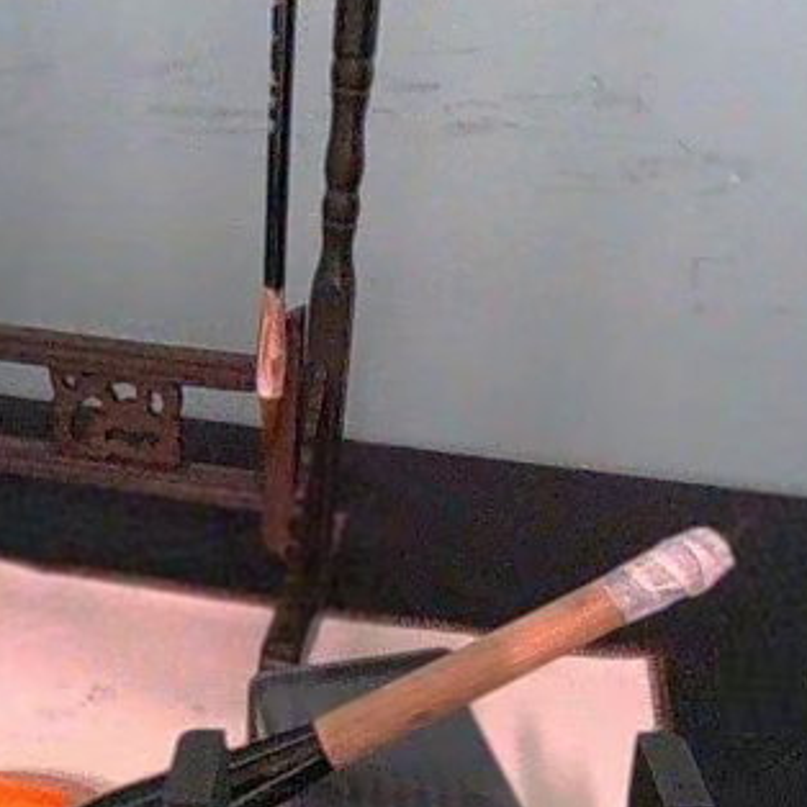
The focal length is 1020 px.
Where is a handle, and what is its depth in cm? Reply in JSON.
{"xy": [684, 564], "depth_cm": 25.8}
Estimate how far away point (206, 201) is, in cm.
49.7
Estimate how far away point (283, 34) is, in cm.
29.1
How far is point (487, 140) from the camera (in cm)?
46.5
